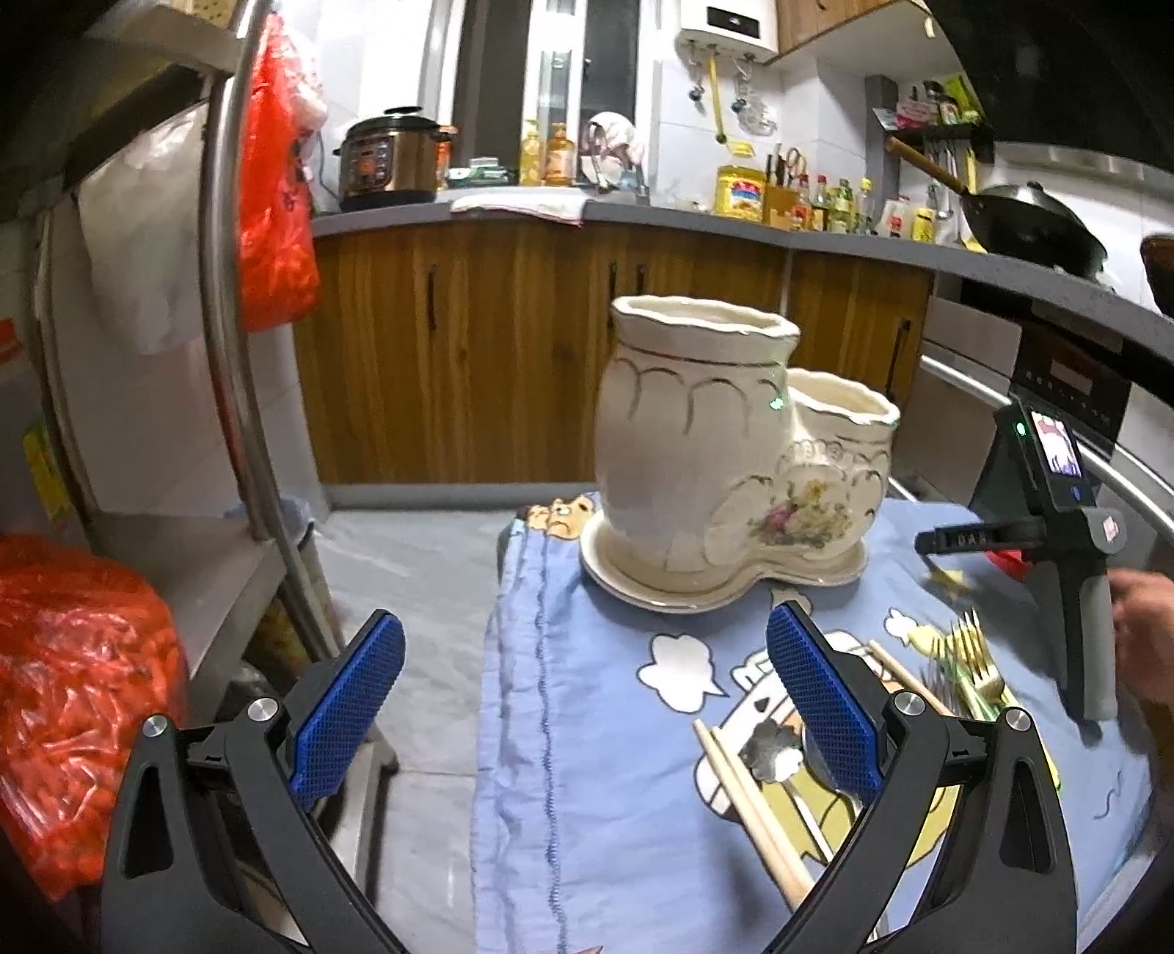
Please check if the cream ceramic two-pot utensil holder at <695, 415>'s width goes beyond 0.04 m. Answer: yep
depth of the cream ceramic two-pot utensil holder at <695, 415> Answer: 17 cm
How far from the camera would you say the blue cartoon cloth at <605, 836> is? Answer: 13 cm
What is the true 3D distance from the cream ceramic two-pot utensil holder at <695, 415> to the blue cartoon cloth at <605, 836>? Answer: 16 cm
